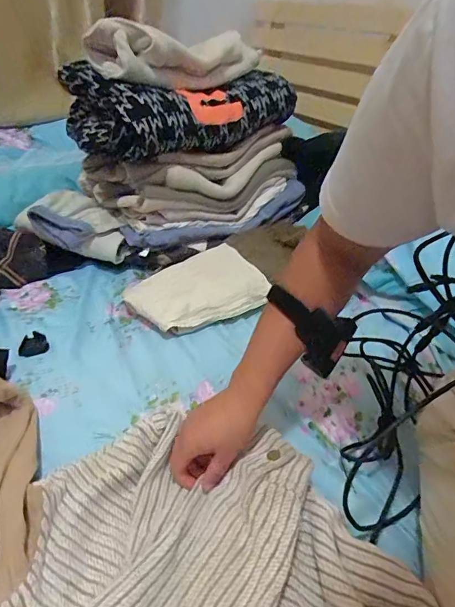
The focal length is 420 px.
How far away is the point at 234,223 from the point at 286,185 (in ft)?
0.489

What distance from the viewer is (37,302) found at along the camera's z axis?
0.688 metres

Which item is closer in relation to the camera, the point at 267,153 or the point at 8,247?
the point at 8,247

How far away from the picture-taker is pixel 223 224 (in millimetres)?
797

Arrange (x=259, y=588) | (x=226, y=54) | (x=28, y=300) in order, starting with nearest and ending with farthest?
1. (x=259, y=588)
2. (x=28, y=300)
3. (x=226, y=54)

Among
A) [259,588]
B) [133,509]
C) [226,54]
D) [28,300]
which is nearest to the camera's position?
[259,588]

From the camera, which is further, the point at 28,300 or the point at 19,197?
the point at 19,197

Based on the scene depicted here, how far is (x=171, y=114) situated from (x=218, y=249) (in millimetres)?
232

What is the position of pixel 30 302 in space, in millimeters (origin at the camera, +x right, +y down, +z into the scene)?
(-324, -2, 686)

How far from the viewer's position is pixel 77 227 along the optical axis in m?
0.732

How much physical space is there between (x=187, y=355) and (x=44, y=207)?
0.382 metres

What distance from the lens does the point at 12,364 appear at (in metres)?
0.591

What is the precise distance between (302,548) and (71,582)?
0.216 meters

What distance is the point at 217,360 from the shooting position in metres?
0.615

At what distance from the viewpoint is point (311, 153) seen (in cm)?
87.3

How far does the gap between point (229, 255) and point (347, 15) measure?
0.891m

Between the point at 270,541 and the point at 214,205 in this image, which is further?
the point at 214,205

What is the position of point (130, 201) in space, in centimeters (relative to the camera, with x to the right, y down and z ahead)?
(-16.7, -17.6, 71.2)

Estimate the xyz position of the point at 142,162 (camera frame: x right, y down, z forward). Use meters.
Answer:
(-0.135, -0.224, 0.653)

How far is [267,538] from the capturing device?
1.272 ft

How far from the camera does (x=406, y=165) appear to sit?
270mm

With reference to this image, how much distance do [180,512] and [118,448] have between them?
0.347ft

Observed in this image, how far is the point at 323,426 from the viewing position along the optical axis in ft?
1.783
